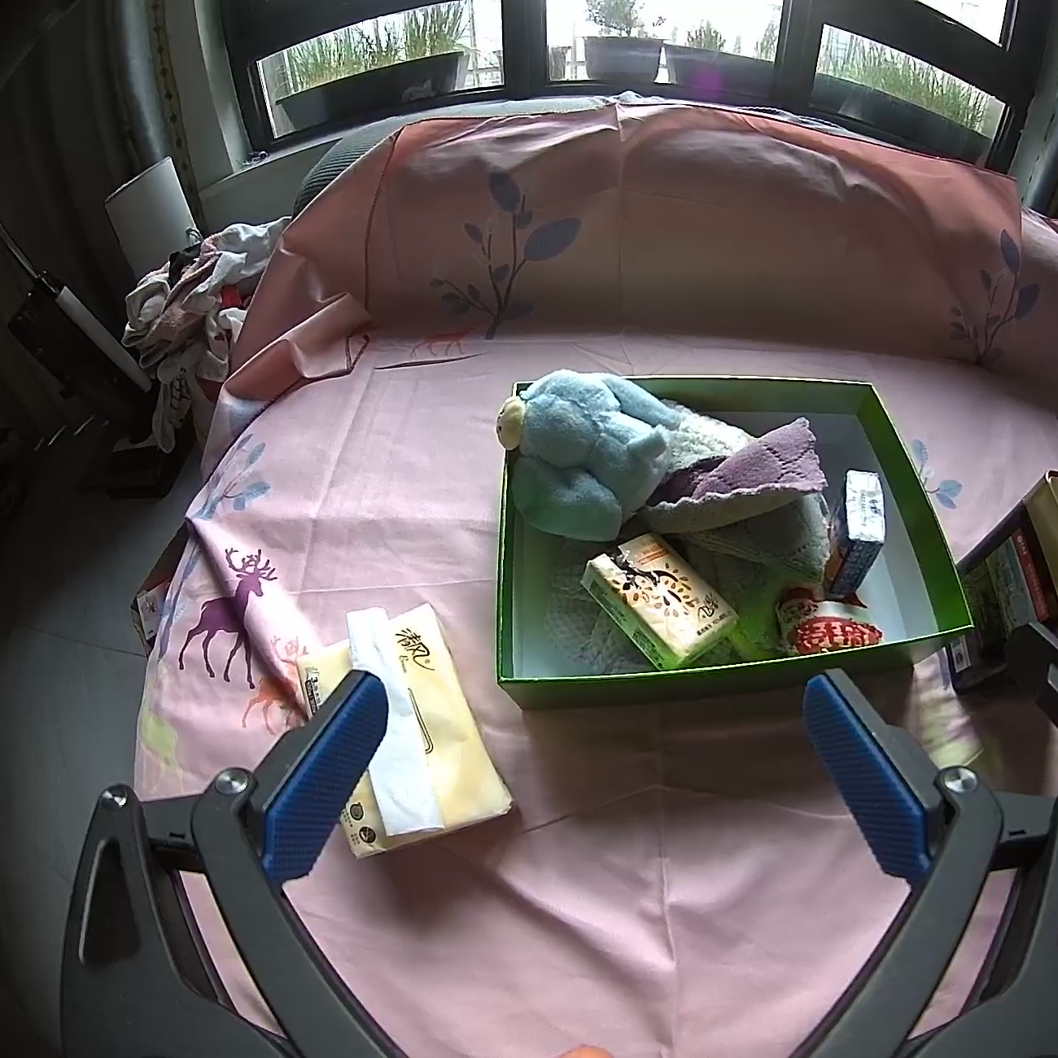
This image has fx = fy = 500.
Question: If crop_x is updated from the small tissue pack at column 657, row 599's center x to the yellow tissue pack at column 413, row 717's center x, does the crop move toward the left or right?
Answer: left

Question: If the image were flipped only top to bottom, which side of the small tissue pack at column 657, row 599 would the yellow tissue pack at column 413, row 717 be on, right or left?
Answer: left

Question: If someone accidentally deleted half the image and the part of the blue-white carton at column 861, row 522 vanished, which half went, left or right?
Answer: right

Question: Suppose the blue-white carton at column 861, row 522 gets bumped leftward in the photo. Does that move it toward the centre?
Answer: yes

